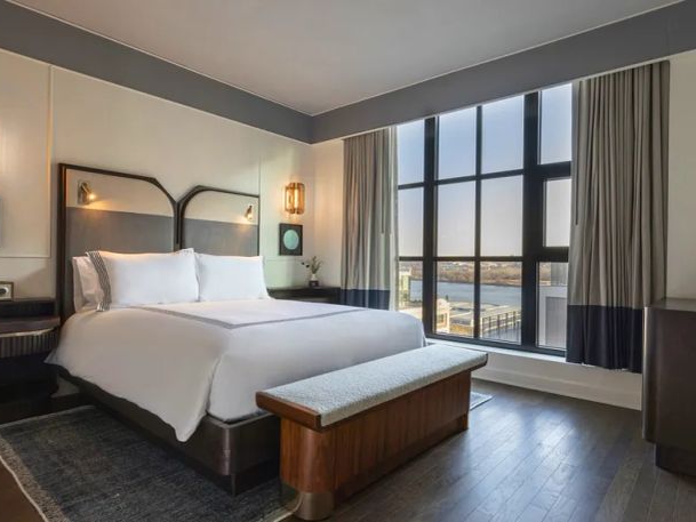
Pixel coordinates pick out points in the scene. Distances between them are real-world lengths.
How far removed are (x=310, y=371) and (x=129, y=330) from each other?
116cm

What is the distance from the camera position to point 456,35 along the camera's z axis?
3.49 m

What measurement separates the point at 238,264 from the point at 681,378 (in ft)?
10.6

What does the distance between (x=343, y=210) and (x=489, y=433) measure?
316 cm

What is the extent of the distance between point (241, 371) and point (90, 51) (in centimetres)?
314

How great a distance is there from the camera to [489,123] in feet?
14.0

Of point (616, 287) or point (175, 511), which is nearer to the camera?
point (175, 511)

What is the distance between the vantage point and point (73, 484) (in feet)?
6.42

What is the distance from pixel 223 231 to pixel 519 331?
3092mm

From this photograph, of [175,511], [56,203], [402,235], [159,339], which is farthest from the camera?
[402,235]

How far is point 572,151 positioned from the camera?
3.60 metres

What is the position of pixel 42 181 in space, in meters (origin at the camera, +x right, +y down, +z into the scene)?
(-2.34, -0.61, 3.10)

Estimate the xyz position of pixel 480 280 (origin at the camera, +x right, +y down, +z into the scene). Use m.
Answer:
(1.33, 0.20, 4.28)

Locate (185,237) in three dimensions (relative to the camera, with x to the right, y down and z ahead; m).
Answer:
(-1.57, -0.23, 3.96)

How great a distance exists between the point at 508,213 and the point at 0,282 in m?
4.25

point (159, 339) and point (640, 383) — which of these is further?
point (640, 383)

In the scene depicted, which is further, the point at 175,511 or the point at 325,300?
the point at 325,300

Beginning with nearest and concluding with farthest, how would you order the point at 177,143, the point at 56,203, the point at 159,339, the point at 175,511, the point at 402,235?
the point at 175,511 < the point at 159,339 < the point at 56,203 < the point at 177,143 < the point at 402,235

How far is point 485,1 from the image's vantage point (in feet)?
9.91

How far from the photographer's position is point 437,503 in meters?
1.92

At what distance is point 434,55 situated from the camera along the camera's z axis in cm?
383

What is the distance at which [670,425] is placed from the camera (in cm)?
231

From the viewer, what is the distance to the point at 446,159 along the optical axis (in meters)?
4.58
